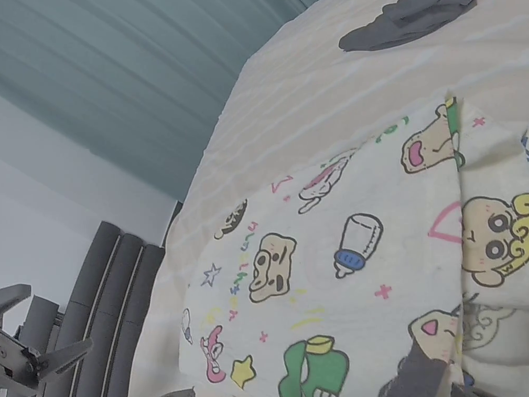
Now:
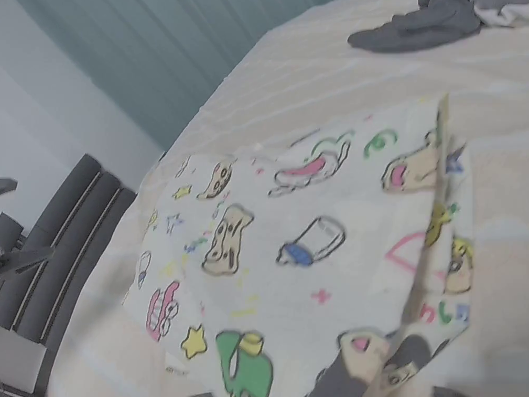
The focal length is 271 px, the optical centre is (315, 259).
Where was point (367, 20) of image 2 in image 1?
[350, 20]
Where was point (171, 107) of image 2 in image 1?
[172, 157]
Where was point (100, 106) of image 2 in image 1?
[104, 173]
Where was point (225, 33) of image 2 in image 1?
[205, 72]
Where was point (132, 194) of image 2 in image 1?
[158, 250]
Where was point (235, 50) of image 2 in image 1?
[219, 86]
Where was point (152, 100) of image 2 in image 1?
[152, 155]
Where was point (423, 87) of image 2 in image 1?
[448, 74]
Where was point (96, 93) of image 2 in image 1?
[97, 161]
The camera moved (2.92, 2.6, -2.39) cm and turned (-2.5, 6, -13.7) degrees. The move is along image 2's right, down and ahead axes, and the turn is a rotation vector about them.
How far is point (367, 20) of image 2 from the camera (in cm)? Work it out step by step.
Match in image 1: (350, 20)
Lens distortion: too large to triangulate
Depth: about 44.3 cm
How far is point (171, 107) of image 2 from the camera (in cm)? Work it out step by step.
Match in image 1: (172, 157)
Lens distortion: too large to triangulate
Depth: about 164.2 cm
